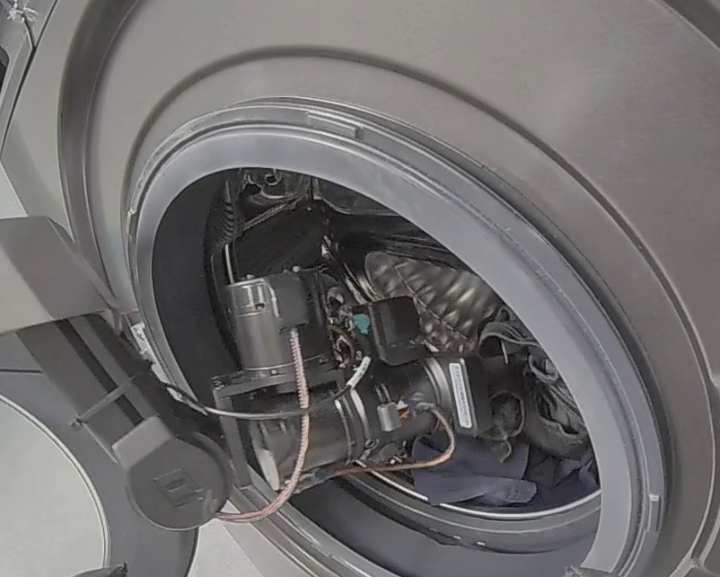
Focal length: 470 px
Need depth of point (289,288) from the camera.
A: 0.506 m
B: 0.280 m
B: 0.280 m
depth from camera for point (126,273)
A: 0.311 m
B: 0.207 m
A: 0.311 m
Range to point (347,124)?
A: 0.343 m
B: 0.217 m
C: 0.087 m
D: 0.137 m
D: 0.137 m
